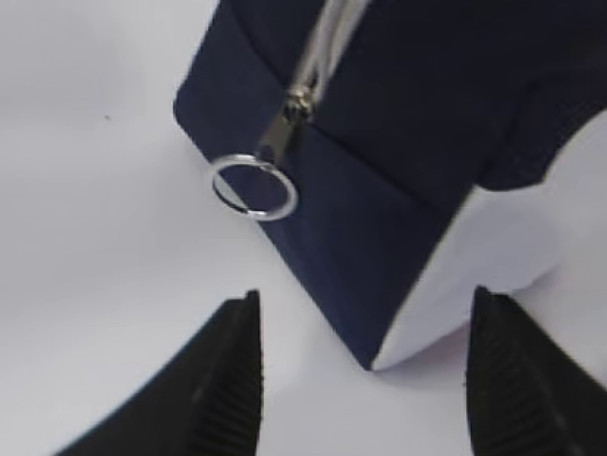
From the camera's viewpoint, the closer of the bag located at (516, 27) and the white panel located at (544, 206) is the bag.
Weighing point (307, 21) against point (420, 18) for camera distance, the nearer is point (420, 18).
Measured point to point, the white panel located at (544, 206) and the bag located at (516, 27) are 7.4 cm apart.
